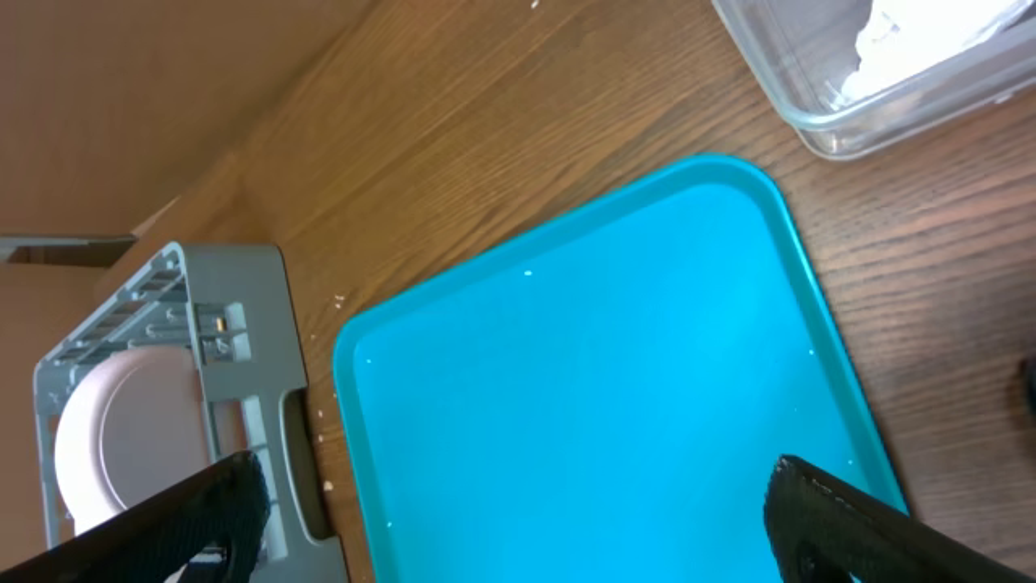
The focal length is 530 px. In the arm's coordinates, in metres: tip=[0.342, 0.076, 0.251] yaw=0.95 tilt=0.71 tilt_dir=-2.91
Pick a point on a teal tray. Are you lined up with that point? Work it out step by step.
Teal tray: pixel (585, 386)
Going straight down, the gripper lands at: (751, 354)
Gap right in the image ≈ -0.110 m
Gap up in the image ≈ -0.031 m
Image right, in the arm's axes = (cos(yaw), sin(yaw)) = (cos(0.95), sin(0.95)) = (0.582, 0.813)
Image up, in the arm's axes = (-sin(yaw), cos(yaw)) = (-0.813, 0.582)
Move = gap right × image right + gap up × image up = -0.110 × (0.582, 0.813) + (-0.031) × (-0.813, 0.582) = (-0.039, -0.107) m
Target = tip + move = (0.342, 0.076) + (-0.039, -0.107) = (0.303, -0.031) m
Distance to move = √((-0.039)² + (-0.107)²) = 0.114 m
Lined up (within 0.02 m)? 0.114 ≥ 0.02, so no
